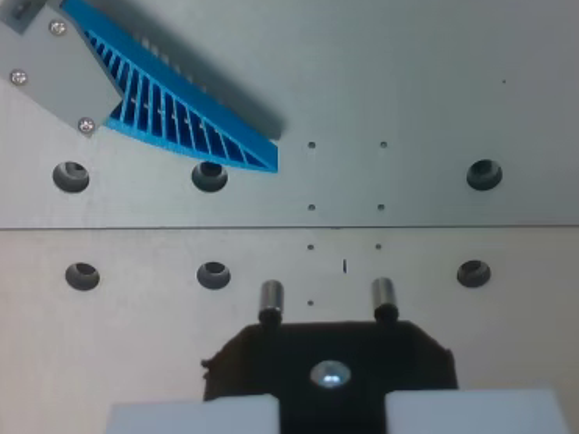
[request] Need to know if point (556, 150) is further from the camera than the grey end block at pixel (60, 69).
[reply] Yes
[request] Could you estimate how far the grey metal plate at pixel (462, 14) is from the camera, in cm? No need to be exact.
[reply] 44 centimetres
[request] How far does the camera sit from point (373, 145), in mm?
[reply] 472 millimetres
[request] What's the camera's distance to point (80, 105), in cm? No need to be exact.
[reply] 42 centimetres
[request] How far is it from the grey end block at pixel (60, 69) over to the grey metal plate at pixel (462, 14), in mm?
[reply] 185 millimetres
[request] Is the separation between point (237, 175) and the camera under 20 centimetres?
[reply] No
